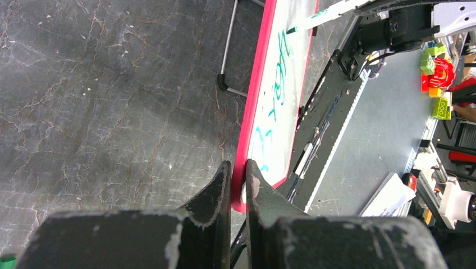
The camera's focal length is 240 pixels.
Query: If x were measured rightward from the left edge, which of the marker located at x=333, y=12 and the image centre would have the higher x, the centre or the object?
Result: The object
Query: If you had to point to where the marker located at x=333, y=12 is, would you point left or right of centre?
Result: Right
